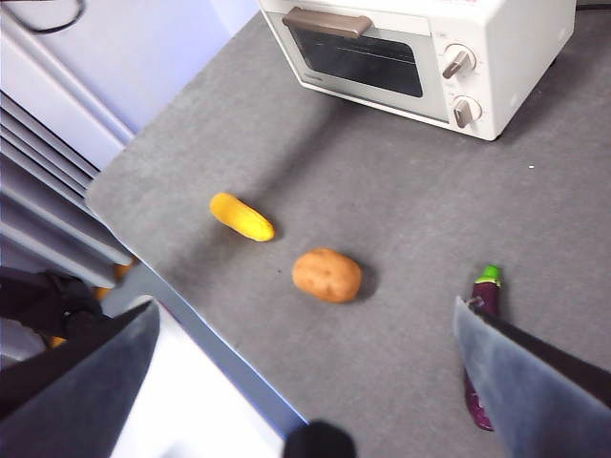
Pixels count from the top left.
### Is the long glossy purple eggplant at (x=486, y=297) less than 0.9m from the gripper's fingertips? Return a boolean.
True

